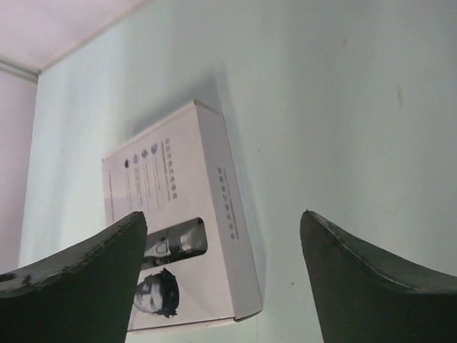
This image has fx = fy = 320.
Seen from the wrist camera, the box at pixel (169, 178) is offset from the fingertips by 0.072 metres to the left.
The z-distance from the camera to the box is 0.429 metres.
